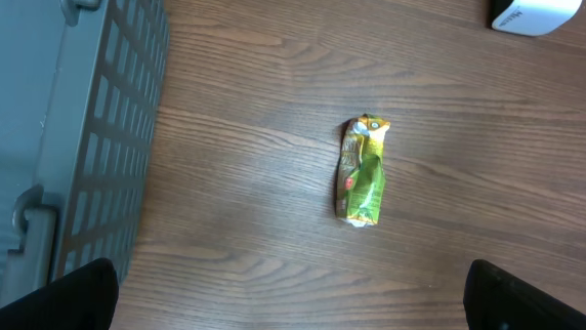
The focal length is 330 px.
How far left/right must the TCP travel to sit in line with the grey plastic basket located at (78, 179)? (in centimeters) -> 11.5 to the left
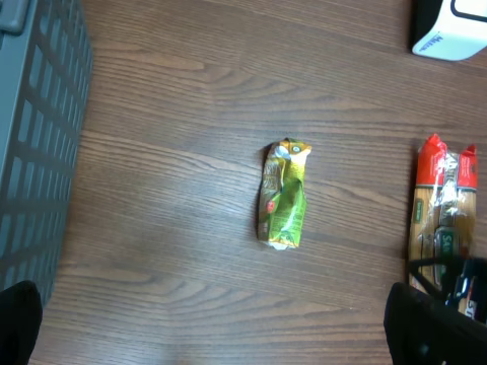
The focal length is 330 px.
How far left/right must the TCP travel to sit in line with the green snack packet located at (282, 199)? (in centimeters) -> 8.7 to the right
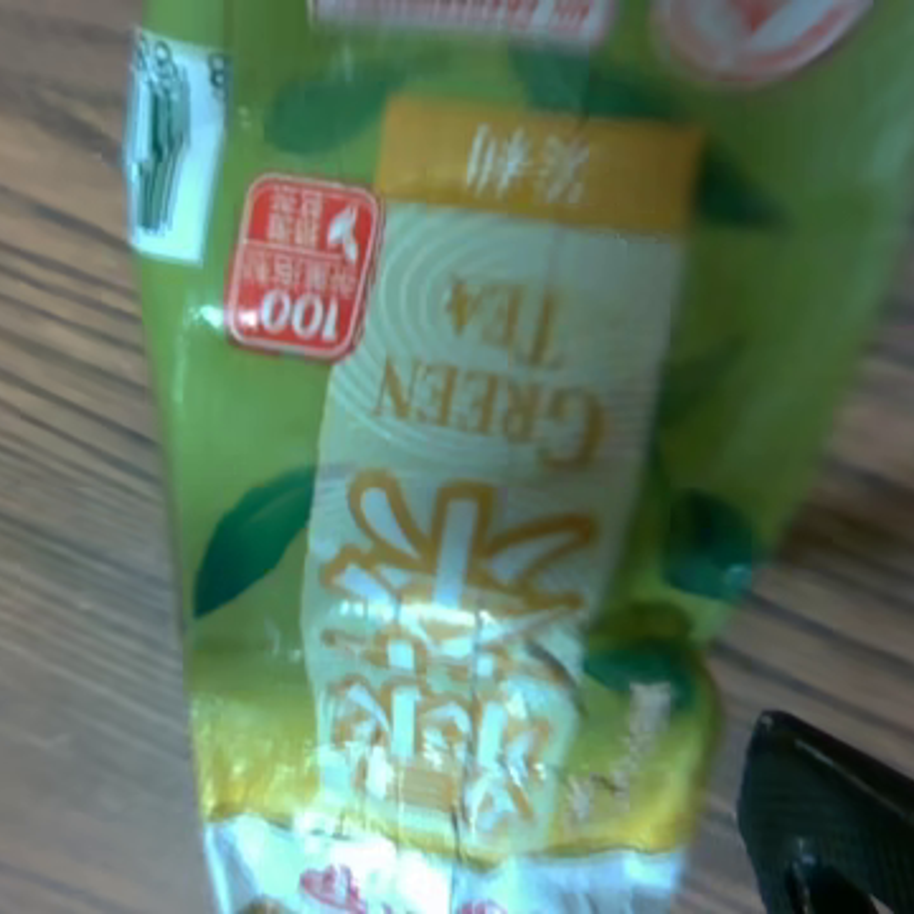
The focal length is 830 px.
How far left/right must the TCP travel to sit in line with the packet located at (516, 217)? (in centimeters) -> 1.6 to the right
